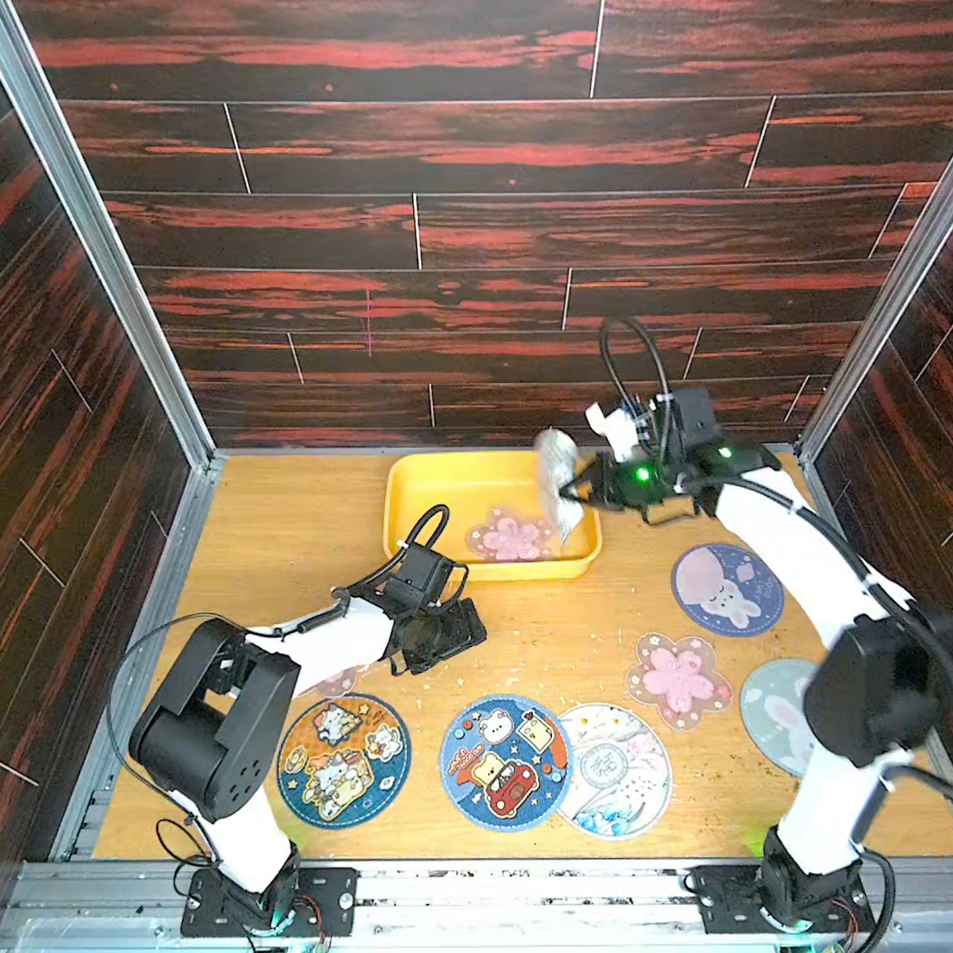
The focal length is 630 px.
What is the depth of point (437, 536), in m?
0.88
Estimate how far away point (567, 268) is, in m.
0.94
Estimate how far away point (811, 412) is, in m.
1.19
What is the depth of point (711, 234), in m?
0.91
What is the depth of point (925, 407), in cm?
92.4
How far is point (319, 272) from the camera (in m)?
0.95
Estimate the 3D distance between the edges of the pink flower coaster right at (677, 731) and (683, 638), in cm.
14.0
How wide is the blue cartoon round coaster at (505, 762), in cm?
17.5
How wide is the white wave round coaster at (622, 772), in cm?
13.5
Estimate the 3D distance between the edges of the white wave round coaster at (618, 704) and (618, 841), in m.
0.17
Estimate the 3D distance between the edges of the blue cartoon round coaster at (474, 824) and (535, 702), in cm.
17.8
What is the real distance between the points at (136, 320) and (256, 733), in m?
0.79
